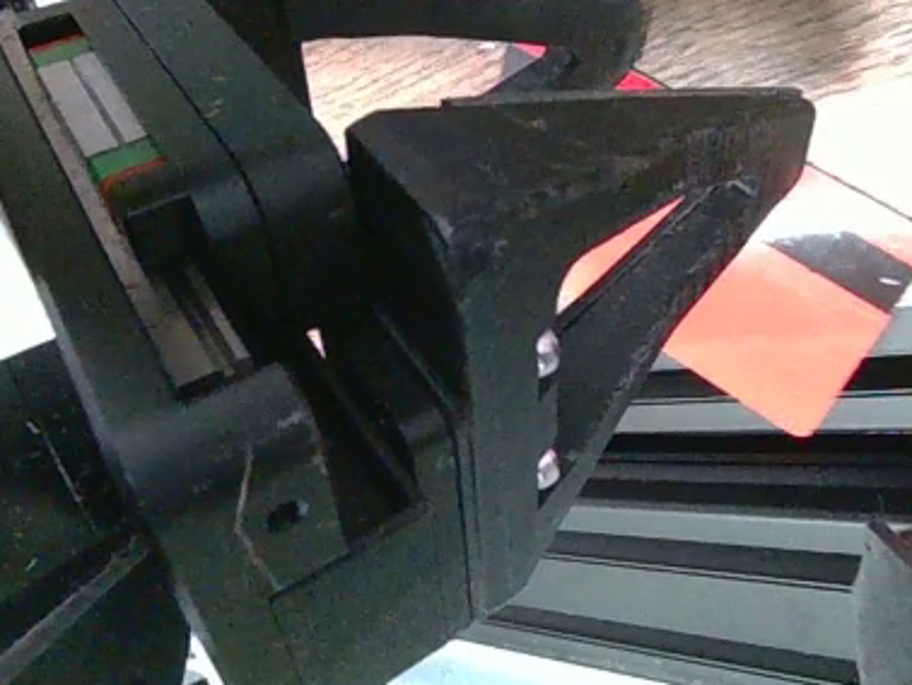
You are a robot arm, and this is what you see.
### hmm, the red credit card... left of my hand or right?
Right for the red credit card.

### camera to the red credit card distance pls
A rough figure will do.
I'd estimate 179 mm.

